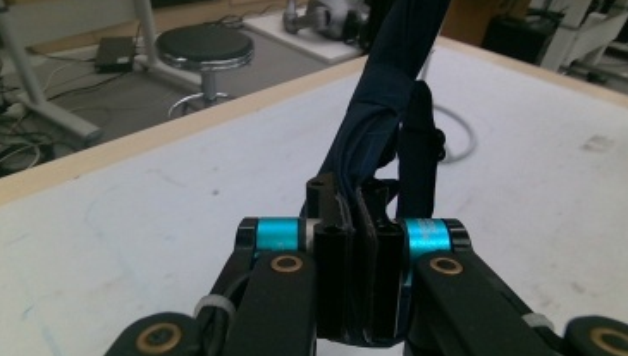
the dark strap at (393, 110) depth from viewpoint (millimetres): 112
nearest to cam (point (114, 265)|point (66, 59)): point (114, 265)
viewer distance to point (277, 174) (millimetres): 334
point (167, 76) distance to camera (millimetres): 1947
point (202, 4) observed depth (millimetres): 2719
